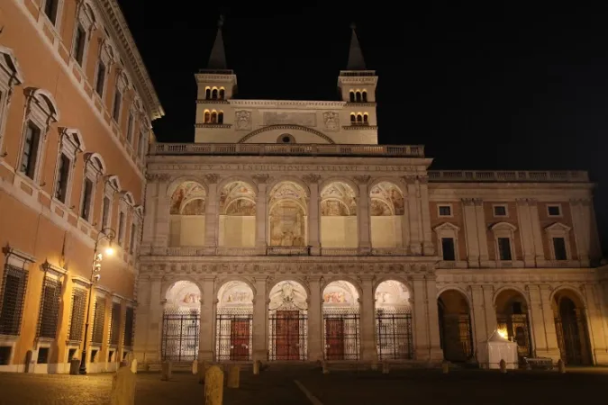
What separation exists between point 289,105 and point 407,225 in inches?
655

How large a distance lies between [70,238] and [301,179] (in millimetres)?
16063

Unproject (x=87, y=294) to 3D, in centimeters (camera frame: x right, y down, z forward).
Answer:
(-854, 365, 2116)

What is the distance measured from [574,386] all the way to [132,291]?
21.5m

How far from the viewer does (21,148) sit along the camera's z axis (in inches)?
628

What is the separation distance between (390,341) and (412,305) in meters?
3.18

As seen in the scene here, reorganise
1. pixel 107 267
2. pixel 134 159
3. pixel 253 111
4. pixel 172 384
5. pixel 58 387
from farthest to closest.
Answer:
pixel 253 111, pixel 134 159, pixel 107 267, pixel 172 384, pixel 58 387

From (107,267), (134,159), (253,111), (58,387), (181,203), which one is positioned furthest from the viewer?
(253,111)

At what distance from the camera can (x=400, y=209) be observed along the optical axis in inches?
1401

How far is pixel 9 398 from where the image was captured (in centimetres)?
804

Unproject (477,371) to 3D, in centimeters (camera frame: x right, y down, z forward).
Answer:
(822, 798, 2531)

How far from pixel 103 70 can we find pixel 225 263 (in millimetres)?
12637

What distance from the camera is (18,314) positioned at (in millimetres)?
15602

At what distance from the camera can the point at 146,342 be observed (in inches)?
1160

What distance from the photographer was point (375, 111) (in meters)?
45.9

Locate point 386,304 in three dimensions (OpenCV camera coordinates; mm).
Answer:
(5475, 6755, 35375)

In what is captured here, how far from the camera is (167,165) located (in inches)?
1292

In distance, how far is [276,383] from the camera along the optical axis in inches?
664

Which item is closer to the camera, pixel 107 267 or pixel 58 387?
pixel 58 387

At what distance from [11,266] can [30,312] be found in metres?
1.87

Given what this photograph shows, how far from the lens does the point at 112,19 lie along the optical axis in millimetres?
23672

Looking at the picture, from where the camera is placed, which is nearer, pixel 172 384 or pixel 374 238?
pixel 172 384
